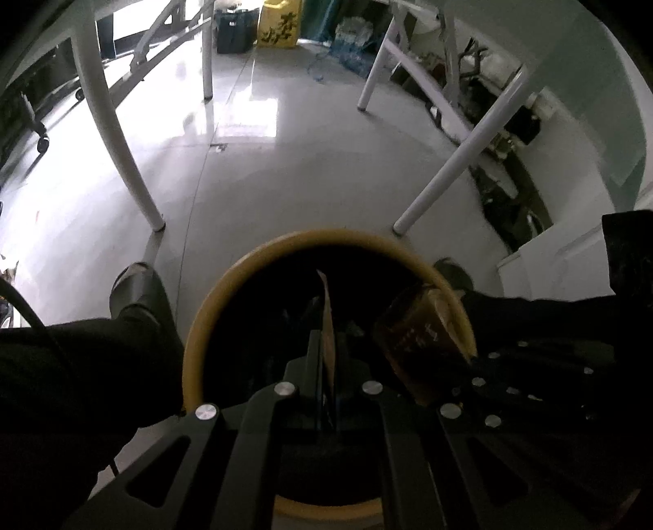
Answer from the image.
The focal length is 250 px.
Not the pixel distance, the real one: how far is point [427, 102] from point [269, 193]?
87.0cm.
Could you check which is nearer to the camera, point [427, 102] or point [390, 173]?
Point [390, 173].
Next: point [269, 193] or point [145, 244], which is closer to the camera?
Point [145, 244].
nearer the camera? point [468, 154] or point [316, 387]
Point [316, 387].
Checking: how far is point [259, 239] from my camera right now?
43.4cm.
